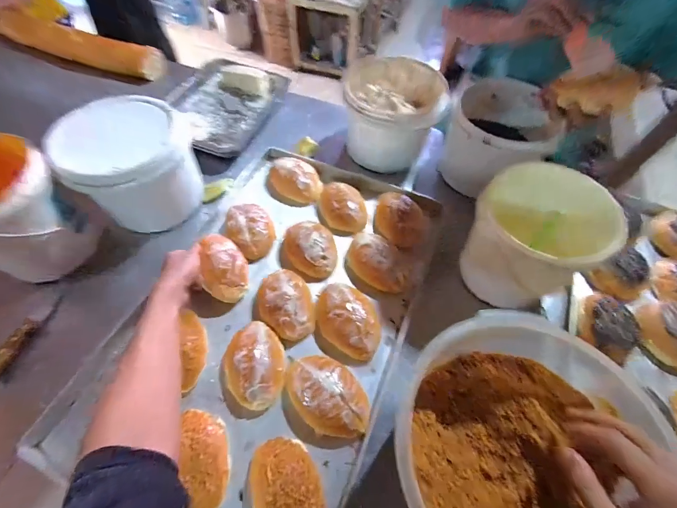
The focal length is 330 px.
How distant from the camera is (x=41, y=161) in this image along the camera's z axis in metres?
0.538

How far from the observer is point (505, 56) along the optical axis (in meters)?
0.716

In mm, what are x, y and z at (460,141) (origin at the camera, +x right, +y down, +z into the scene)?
(279, -257, 748)

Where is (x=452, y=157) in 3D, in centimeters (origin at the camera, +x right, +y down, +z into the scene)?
(26.8, -22.7, 76.6)

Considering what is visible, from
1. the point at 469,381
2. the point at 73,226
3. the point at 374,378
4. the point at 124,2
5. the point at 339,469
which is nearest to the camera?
the point at 469,381

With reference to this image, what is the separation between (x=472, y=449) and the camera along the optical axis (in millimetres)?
379

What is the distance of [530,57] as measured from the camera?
67.3 cm

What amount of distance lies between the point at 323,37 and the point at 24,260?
2.372 metres

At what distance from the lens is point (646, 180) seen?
6.855 feet

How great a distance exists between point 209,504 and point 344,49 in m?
2.597

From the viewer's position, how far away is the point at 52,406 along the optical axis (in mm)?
493

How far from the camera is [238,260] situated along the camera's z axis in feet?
1.944

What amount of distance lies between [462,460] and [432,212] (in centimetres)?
46.3

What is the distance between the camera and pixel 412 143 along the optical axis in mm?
773

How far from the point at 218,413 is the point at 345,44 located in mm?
2479

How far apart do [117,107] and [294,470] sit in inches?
29.04

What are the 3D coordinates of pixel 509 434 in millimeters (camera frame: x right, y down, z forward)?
(194, 205, 371)

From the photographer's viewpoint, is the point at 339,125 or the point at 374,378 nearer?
the point at 374,378

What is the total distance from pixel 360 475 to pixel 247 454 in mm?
173

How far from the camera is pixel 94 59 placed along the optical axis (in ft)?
3.388

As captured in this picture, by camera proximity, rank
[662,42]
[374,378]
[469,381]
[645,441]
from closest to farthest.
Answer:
1. [645,441]
2. [469,381]
3. [374,378]
4. [662,42]

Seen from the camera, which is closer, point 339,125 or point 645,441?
point 645,441

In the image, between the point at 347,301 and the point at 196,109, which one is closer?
the point at 347,301
